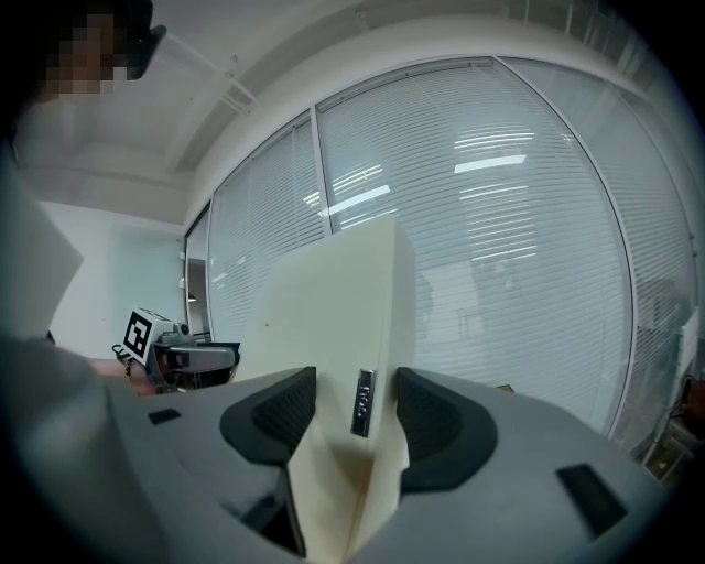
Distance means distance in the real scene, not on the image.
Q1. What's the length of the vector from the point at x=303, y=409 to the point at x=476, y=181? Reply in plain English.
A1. Roughly 64.0 centimeters in a straight line.

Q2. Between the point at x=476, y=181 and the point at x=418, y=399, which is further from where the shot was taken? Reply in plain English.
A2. That would be the point at x=476, y=181.

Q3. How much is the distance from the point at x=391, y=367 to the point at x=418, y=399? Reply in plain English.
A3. approx 2.6 centimeters

